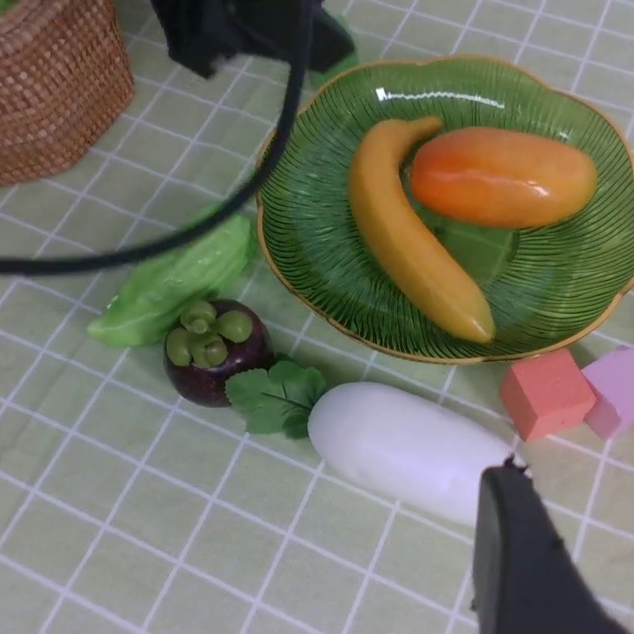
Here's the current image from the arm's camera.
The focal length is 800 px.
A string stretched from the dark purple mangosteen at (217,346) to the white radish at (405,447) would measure 115 millimetres.
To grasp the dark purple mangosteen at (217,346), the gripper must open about 63 millimetres.
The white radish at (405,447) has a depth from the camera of 418 millimetres.
